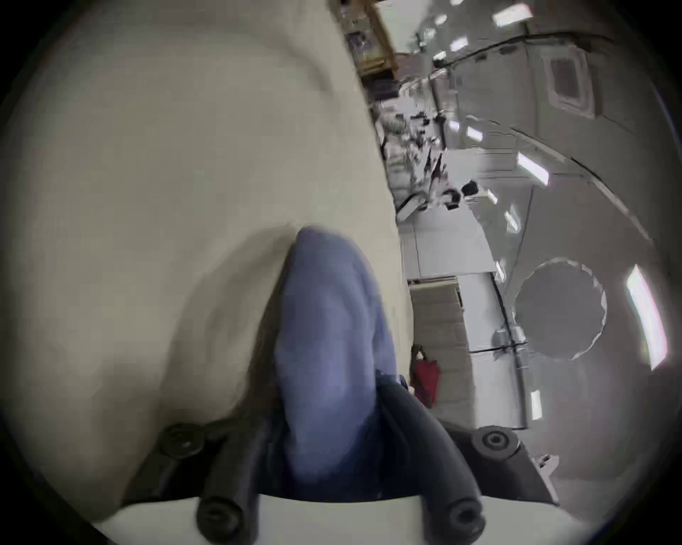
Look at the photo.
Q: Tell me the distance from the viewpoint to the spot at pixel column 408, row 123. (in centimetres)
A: about 270.3 centimetres
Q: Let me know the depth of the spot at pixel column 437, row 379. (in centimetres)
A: about 84.3 centimetres
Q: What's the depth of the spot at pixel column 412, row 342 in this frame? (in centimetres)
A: about 106.2 centimetres
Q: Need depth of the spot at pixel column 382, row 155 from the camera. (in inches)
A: about 164.9 inches
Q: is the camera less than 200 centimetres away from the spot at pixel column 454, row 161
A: no
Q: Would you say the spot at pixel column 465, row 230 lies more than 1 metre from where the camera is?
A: yes
